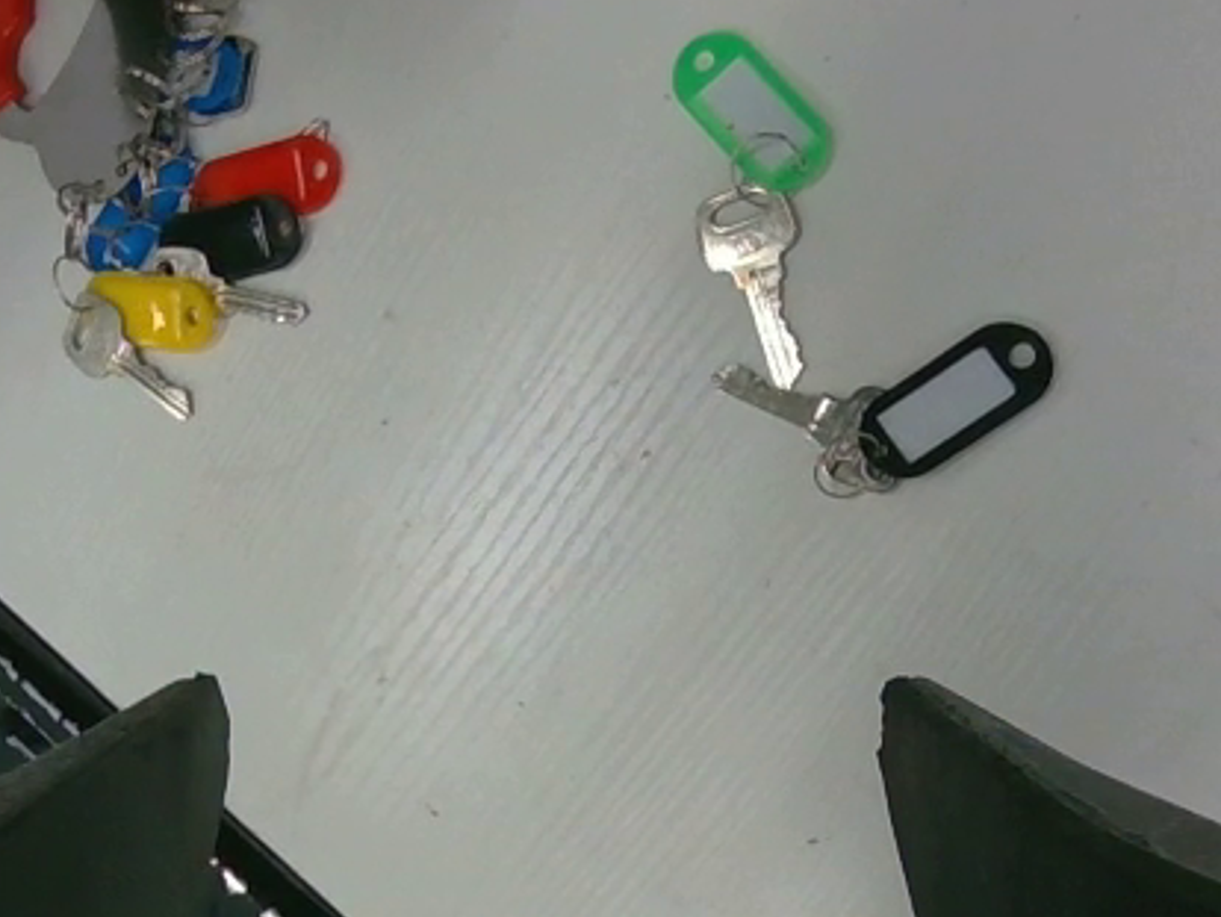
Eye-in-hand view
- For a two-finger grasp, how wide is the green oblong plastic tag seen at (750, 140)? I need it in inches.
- 0.9 in
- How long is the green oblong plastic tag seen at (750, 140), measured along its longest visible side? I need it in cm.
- 4.9 cm
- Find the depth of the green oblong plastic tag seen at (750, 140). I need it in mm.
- 289 mm
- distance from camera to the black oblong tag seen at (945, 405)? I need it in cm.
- 27.3 cm
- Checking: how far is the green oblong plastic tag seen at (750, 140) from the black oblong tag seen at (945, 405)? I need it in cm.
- 8.3 cm
